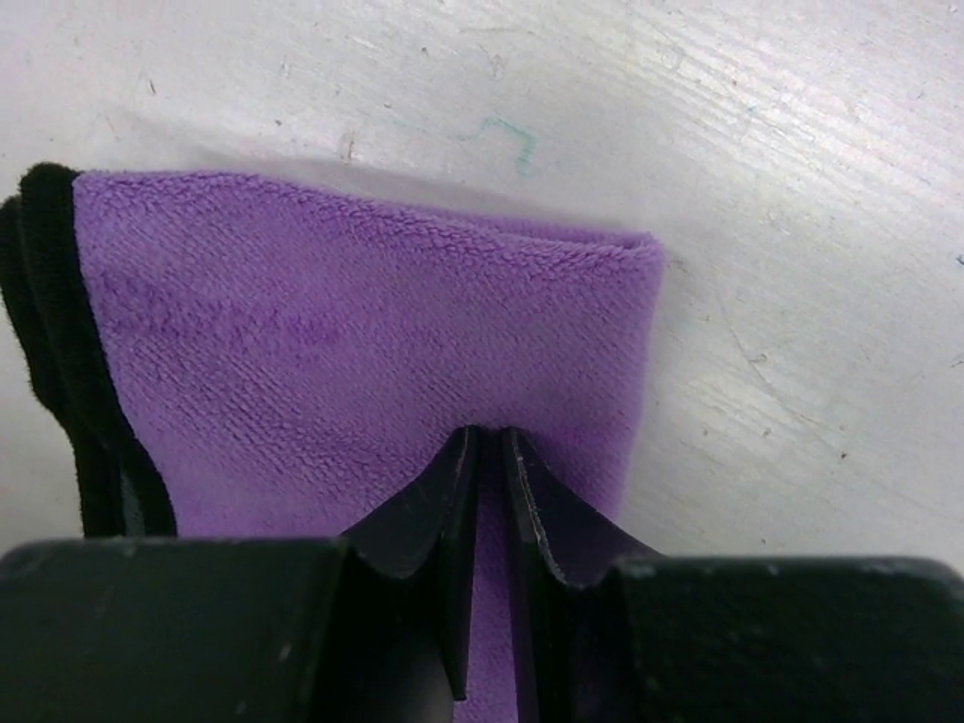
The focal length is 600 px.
Could you tell me how far to the left or right the light purple towel at (303, 338) is from the fingers?
(A) 45 mm right (B) 45 mm left
(B)
I need the approach-axis distance from the fingertips to the light purple towel at (303, 338).
16 mm
